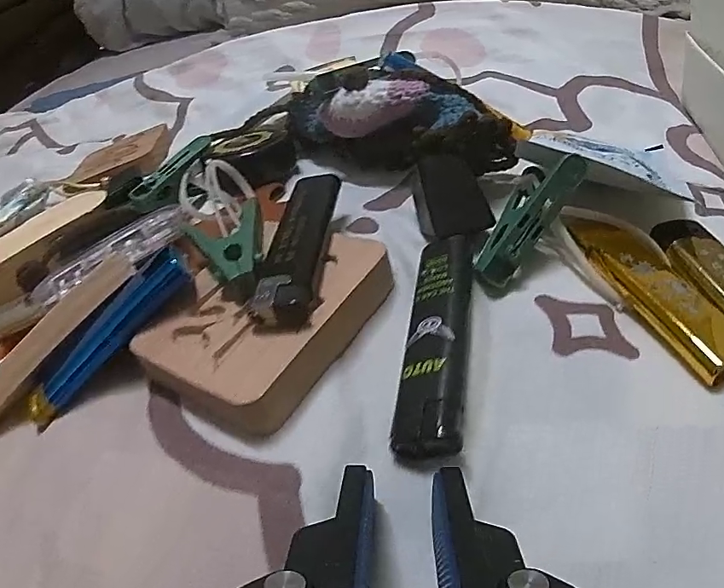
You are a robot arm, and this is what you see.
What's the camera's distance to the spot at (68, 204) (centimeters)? 26.3 centimeters
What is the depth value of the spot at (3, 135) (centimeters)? 47.3 centimeters
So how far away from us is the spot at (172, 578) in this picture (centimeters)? 10.9 centimeters
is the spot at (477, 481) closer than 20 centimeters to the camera yes
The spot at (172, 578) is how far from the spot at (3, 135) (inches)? 22.4 inches
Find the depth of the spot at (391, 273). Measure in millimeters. 174 millimeters
